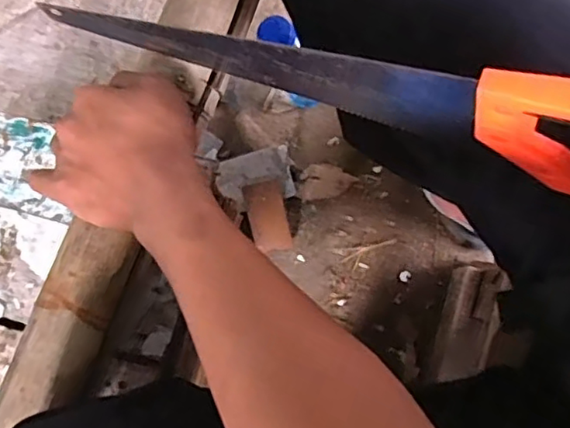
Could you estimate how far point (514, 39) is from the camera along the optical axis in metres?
0.410

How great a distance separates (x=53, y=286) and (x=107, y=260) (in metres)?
0.041

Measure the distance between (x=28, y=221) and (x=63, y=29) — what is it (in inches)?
19.91

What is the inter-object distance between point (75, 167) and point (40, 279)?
12.8 cm

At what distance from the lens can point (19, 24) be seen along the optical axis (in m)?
0.871

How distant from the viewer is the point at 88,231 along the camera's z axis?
0.406 metres

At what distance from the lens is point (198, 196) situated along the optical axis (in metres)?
0.353

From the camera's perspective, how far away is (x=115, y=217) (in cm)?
38.6

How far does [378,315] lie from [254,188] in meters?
0.233

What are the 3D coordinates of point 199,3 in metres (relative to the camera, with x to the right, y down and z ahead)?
(-0.063, -0.154, 0.426)

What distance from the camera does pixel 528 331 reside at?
1.495 feet

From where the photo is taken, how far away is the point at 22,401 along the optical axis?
0.388 meters

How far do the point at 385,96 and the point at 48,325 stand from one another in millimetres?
265

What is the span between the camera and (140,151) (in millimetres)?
369

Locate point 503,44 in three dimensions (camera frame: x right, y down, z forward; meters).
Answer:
(0.149, -0.117, 0.413)

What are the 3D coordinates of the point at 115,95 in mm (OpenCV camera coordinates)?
(-113, -79, 387)

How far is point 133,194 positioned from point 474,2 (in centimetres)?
26.1

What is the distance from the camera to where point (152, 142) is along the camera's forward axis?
37.1 centimetres
